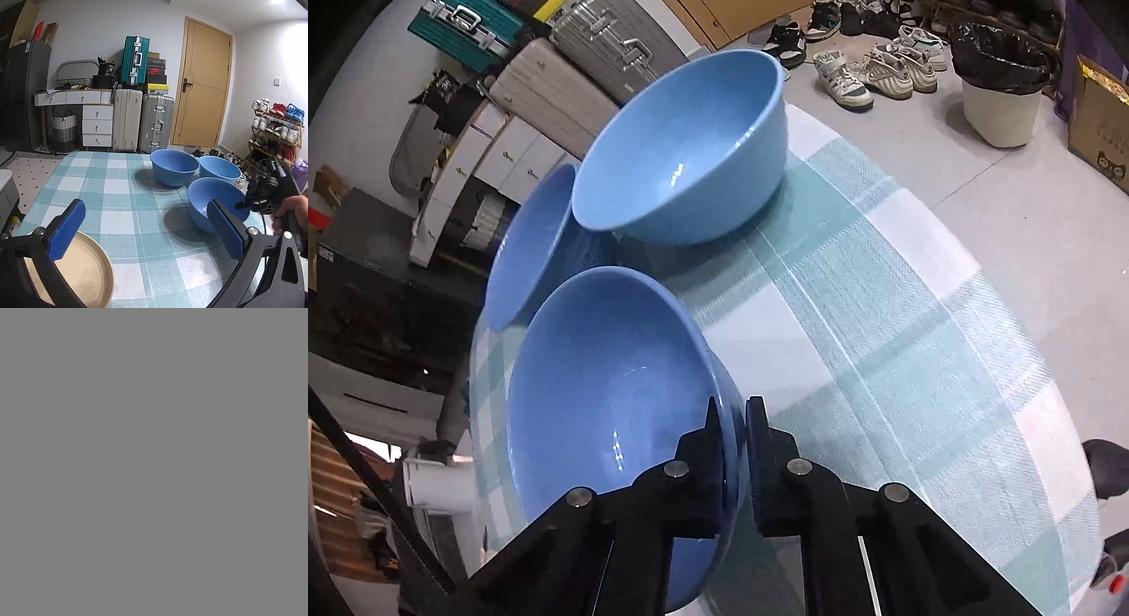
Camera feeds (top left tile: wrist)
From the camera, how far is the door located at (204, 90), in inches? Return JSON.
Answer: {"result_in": 81.1}
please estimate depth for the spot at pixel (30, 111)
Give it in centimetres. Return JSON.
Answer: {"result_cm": 122.0}
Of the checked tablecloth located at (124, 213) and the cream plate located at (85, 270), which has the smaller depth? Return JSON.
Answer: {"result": "cream plate"}
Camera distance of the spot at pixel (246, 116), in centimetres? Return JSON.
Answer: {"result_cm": 185.1}
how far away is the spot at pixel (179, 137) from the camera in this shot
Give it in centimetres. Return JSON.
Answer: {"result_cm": 231.0}
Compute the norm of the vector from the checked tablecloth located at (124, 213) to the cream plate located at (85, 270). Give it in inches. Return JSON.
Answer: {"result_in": 7.0}
